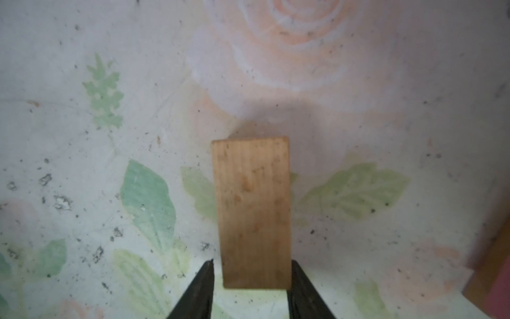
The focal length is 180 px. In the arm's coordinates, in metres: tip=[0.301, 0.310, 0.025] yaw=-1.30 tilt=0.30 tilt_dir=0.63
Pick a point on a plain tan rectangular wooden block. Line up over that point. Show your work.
Plain tan rectangular wooden block: at (250, 163)
Going straight down, the gripper lands at: (250, 256)
Offset right in the image ≈ 0.002 m
Offset up in the image ≈ 0.057 m
Image right, in the arm's axes = (cos(yaw), sin(yaw)) = (cos(-1.30), sin(-1.30)) = (0.267, -0.964)
Image up, in the arm's axes = (-sin(yaw), cos(yaw)) = (0.964, 0.267)
Move = offset right × image right + offset up × image up = 0.002 × (0.267, -0.964) + 0.057 × (0.964, 0.267) = (0.055, 0.013) m
New position = tip + move = (0.301, 0.310) + (0.055, 0.013) = (0.356, 0.323) m
Distance to move = √(0.055² + 0.013²) = 0.057 m
Lined up before the move (within 0.02 m)? 0.057 ≥ 0.02, so no
